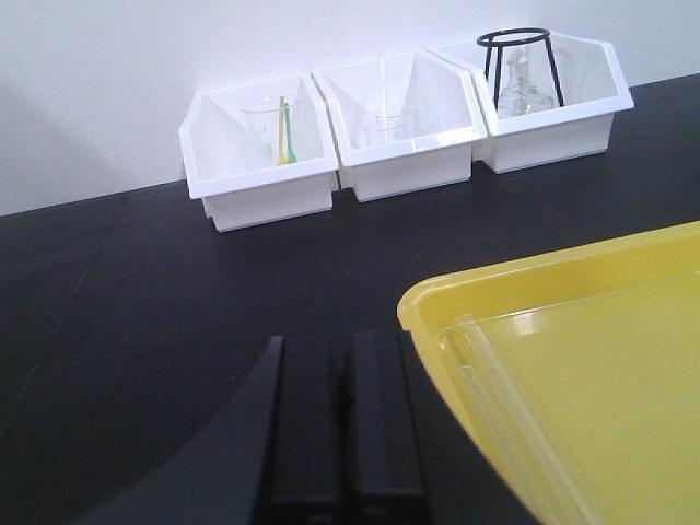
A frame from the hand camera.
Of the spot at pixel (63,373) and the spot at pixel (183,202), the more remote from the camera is the spot at pixel (183,202).
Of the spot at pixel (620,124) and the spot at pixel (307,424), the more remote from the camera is the spot at pixel (620,124).
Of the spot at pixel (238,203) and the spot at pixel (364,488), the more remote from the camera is the spot at pixel (238,203).
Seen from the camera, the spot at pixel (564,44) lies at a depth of 64.5 cm.
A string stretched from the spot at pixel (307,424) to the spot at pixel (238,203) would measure 49.1 cm.
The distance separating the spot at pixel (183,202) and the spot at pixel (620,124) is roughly 55.0 cm.
